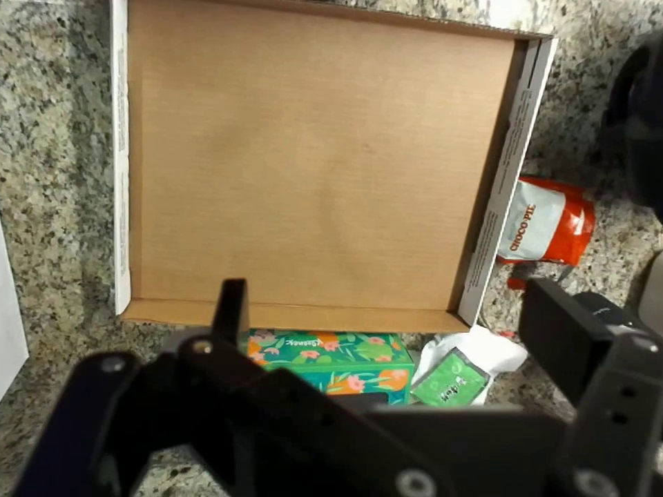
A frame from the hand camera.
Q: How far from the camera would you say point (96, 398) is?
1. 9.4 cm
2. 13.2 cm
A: 1
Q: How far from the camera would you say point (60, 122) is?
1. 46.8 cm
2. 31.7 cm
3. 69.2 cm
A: 1
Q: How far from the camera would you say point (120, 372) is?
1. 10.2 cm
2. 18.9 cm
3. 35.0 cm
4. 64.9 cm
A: 1
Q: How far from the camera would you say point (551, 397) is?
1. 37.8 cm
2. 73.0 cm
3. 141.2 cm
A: 2
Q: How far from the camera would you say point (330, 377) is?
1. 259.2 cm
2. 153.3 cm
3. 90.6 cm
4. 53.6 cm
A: 4
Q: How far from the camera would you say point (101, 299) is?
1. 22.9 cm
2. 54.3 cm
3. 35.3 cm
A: 2
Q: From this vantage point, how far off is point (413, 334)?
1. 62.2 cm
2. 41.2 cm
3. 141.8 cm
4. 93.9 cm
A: 1
